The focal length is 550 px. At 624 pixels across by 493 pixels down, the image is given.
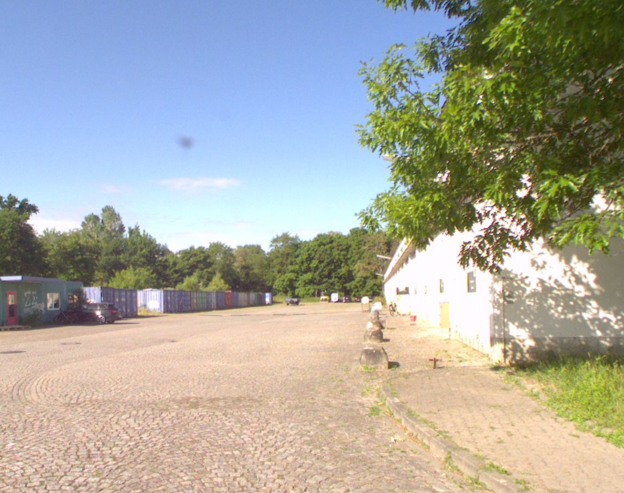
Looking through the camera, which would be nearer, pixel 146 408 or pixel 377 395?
pixel 146 408

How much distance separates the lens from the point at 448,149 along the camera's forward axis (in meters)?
6.80

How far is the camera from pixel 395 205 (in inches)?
300

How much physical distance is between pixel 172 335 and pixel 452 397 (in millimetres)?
17627

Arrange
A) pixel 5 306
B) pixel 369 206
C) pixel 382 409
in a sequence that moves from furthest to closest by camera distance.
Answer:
pixel 5 306 → pixel 369 206 → pixel 382 409

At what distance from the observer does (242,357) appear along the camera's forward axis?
1300 cm

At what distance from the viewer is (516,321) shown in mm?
10589

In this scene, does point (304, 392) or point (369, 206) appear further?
point (304, 392)

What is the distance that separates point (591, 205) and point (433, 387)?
4410 millimetres

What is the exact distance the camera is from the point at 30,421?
617 centimetres

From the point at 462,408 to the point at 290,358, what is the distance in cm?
611

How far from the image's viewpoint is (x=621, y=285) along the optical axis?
34.5 ft

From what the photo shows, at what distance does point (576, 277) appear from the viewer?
34.8 feet

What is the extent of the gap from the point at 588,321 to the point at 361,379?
3805mm

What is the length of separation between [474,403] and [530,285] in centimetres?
384

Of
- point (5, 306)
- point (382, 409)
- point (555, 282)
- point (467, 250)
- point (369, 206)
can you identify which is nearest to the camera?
point (382, 409)

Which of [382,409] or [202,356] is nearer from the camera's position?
[382,409]

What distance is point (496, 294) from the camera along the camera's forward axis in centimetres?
1067

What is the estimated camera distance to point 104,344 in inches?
709

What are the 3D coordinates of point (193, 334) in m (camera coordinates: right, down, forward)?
(-5.48, 3.96, 24.38)

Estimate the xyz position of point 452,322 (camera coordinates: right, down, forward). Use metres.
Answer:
(3.65, 2.16, 16.64)

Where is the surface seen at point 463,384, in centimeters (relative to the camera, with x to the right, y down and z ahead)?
(207, 201, 861)

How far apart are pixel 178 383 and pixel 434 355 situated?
616 centimetres
